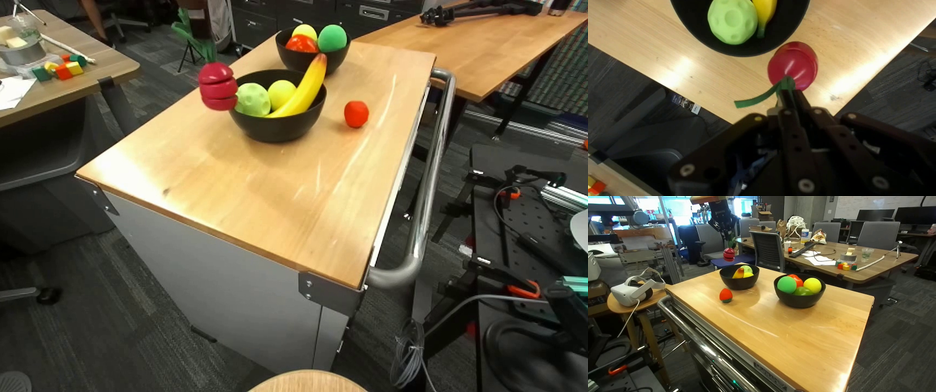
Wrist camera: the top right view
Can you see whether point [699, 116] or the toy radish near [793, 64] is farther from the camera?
Point [699, 116], I'd say.

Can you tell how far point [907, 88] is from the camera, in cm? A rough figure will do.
About 125cm.

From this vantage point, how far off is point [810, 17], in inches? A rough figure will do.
12in from the camera.

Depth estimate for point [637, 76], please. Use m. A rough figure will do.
1.39m, roughly.

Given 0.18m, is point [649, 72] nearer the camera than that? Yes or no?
no

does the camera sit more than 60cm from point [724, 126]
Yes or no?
yes

